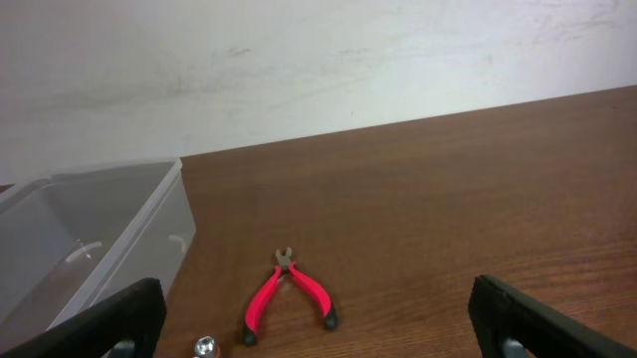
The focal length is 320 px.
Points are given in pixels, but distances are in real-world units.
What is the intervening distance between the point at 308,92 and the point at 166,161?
0.312 meters

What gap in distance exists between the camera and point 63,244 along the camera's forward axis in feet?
1.311

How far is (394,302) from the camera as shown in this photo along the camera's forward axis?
0.287 m

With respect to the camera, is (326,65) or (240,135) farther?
(240,135)

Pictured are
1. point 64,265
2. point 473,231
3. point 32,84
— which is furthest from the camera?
point 32,84

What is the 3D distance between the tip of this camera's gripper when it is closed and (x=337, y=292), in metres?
0.221

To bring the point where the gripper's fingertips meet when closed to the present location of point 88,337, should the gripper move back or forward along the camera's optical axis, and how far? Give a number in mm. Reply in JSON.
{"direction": "back", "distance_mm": 30}

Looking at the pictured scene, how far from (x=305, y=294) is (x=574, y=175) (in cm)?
38.5

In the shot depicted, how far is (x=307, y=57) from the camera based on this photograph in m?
0.566

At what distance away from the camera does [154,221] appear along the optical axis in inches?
11.63

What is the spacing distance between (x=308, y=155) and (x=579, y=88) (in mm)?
581

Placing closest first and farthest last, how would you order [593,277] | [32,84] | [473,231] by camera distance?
[593,277], [473,231], [32,84]

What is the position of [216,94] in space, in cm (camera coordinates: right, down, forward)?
(-18.4, -15.3, 57.9)

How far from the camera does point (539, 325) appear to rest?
6.7 cm

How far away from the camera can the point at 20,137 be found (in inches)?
22.58

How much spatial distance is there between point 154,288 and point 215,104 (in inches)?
21.35

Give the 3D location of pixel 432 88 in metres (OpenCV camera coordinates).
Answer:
(0.218, -0.177, 0.619)

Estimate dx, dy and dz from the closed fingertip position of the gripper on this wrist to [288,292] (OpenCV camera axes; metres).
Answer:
(-0.029, 0.075, 0.214)

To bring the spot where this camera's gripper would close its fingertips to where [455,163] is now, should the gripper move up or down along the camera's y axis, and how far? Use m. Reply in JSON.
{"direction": "up", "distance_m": 0.058}

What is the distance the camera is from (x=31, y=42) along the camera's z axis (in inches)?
19.99

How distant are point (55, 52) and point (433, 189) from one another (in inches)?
24.62

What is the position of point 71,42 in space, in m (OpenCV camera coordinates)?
(-0.398, -0.221, 0.514)

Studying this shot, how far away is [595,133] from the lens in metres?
0.513

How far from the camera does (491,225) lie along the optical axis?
359mm

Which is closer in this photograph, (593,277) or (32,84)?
(593,277)

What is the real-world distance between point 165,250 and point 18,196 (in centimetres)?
18.8

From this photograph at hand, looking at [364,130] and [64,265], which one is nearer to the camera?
[64,265]
